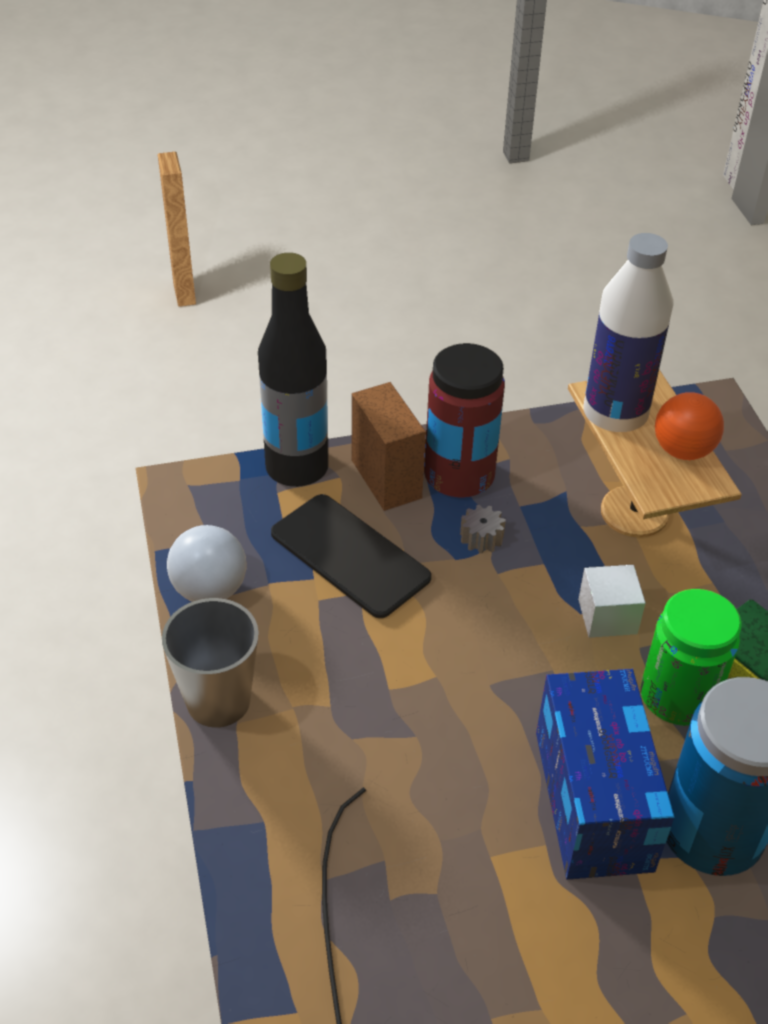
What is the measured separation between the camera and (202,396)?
2.666m

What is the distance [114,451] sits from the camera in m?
2.552

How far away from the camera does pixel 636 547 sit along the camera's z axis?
46.57 inches

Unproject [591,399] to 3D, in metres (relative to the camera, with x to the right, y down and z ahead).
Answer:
(0.179, -0.097, 1.138)

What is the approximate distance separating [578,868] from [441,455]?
1.305 ft

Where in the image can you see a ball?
(689, 426)

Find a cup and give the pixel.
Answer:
[209,648]

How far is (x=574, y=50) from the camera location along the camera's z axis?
3685 millimetres

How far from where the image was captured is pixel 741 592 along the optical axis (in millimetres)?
1149

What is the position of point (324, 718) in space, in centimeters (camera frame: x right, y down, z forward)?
(-4.7, 16.5, 105.1)

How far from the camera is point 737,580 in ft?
3.799

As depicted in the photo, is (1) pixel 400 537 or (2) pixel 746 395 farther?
(2) pixel 746 395

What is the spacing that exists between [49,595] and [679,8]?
2.670 metres

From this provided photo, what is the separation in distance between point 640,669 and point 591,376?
0.251 m

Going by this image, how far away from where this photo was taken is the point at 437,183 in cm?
321.4

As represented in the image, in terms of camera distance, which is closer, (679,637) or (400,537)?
(679,637)

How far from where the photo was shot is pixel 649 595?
3.755ft

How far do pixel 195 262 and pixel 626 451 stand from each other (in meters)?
2.021

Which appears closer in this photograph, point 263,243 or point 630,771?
point 630,771
